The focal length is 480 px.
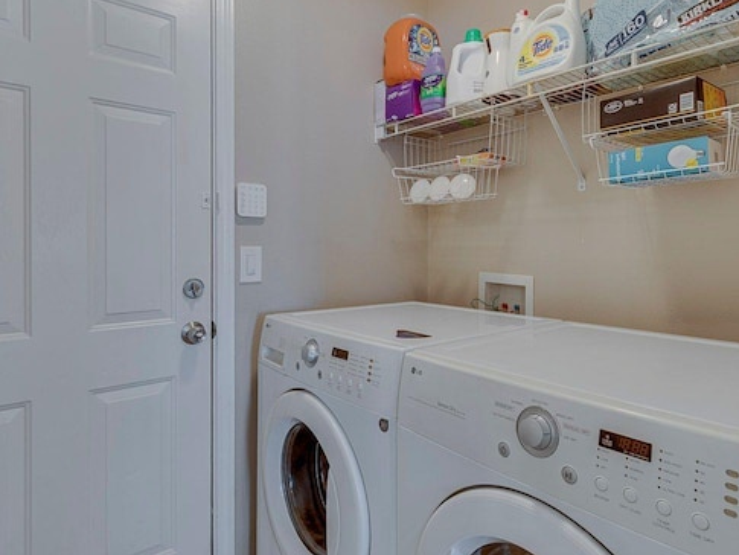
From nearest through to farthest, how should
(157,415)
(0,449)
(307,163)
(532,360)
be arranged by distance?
(532,360) → (0,449) → (157,415) → (307,163)

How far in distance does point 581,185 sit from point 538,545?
3.99 ft

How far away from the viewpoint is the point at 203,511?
1.57m

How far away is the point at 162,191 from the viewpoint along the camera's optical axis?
1.44 meters

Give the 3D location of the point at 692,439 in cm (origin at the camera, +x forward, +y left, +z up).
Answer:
(65, -42, -21)

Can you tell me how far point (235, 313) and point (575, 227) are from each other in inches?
47.2

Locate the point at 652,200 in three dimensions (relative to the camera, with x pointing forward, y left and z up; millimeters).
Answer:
(1484, -857, 234)

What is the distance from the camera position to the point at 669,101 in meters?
1.20

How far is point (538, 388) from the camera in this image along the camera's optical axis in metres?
0.82

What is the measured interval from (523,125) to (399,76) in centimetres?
51

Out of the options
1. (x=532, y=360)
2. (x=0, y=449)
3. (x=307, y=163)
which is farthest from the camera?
(x=307, y=163)

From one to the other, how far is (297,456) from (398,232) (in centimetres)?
103

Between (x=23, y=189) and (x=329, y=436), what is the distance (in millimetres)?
1017

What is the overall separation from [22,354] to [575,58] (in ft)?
5.61

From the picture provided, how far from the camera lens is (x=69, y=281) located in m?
1.29

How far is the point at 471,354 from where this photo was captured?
41.3 inches

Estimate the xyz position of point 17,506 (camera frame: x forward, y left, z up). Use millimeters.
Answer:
(1228, 917, -596)

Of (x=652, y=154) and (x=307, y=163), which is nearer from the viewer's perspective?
(x=652, y=154)

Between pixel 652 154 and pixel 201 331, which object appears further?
pixel 201 331

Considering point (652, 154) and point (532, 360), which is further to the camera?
point (652, 154)

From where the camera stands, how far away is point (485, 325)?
1455 millimetres

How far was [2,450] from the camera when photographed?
1.21 meters

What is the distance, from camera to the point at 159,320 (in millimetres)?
1456
